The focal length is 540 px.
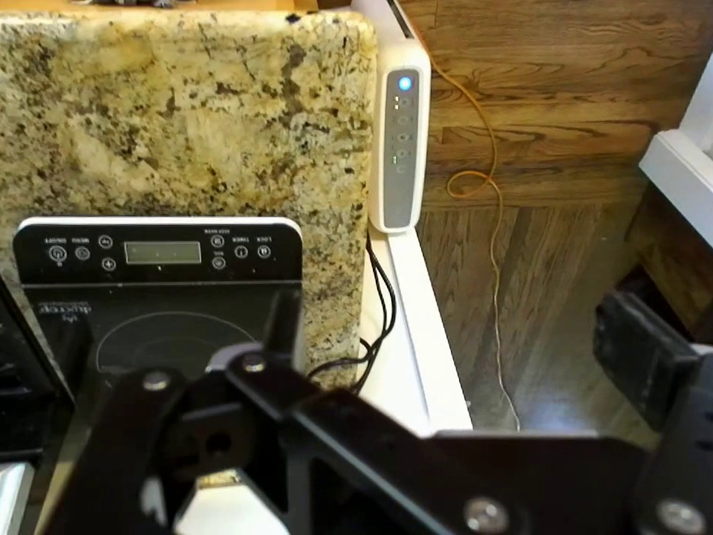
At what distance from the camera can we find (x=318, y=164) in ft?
1.89

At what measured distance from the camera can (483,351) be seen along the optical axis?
2.44 meters

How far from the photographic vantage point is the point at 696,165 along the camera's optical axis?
1580 millimetres

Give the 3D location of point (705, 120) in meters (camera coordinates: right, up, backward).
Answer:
(1.028, 0.433, -1.618)

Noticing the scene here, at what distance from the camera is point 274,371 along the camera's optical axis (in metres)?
0.12

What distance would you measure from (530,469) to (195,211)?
1.827 ft

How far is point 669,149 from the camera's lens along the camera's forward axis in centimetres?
165.3

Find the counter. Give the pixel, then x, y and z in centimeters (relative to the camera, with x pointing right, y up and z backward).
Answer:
[194,141], at (-16.1, 12.5, -54.1)

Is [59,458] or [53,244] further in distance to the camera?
[59,458]

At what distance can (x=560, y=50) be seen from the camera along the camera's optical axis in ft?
4.90

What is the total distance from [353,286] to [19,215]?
1.261 ft

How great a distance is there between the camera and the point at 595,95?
5.241ft

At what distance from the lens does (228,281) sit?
0.59 meters

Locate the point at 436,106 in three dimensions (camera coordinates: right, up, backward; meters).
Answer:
(0.227, 0.459, -1.557)

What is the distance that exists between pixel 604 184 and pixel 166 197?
5.353ft

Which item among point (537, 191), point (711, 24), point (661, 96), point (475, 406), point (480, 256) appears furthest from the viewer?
point (475, 406)

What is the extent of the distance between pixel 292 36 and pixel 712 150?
62.49 inches

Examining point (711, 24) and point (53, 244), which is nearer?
point (53, 244)
